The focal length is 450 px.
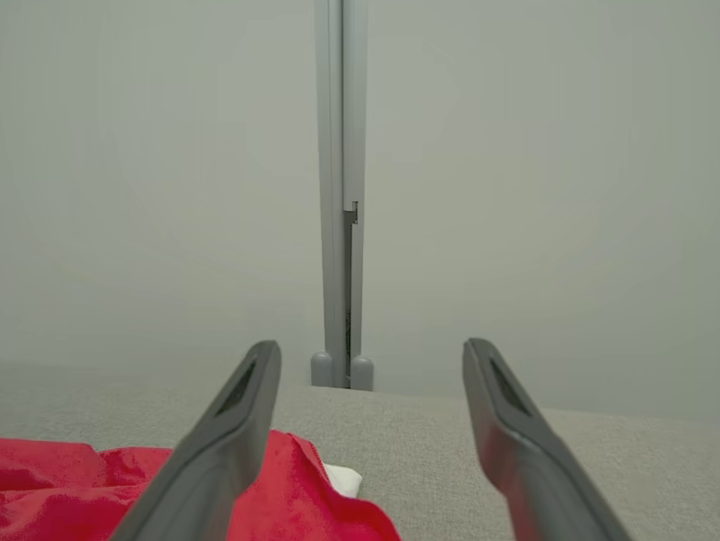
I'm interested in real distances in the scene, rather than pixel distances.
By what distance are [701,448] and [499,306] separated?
0.36 m

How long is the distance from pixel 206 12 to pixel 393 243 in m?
0.41

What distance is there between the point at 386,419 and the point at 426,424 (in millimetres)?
35

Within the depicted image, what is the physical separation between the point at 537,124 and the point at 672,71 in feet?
0.57

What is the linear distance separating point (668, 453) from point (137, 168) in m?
0.79

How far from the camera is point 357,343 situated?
0.77 meters

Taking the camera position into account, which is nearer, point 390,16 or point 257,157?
point 390,16

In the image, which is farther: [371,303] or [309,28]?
[371,303]

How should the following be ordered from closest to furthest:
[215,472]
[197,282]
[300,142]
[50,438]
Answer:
[215,472]
[50,438]
[300,142]
[197,282]

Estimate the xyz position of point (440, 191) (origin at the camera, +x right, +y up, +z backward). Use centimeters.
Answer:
(11.8, 11.3, -67.4)

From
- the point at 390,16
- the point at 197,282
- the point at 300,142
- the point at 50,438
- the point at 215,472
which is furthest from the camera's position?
the point at 197,282

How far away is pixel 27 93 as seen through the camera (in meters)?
0.73

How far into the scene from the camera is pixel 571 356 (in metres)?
0.71

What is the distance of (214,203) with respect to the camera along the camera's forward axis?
73.8 cm

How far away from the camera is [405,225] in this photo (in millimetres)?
697

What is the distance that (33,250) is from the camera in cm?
81.7

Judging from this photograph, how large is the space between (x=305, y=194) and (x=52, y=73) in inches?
17.07

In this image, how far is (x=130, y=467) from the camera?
0.26 meters

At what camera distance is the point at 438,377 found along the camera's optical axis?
75.8 centimetres

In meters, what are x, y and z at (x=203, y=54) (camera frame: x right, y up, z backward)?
(-0.225, 0.307, -0.677)

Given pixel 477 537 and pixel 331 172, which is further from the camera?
pixel 331 172

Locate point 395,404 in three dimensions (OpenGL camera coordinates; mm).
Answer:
(34, -127, -418)

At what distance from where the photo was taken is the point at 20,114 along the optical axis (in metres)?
0.75
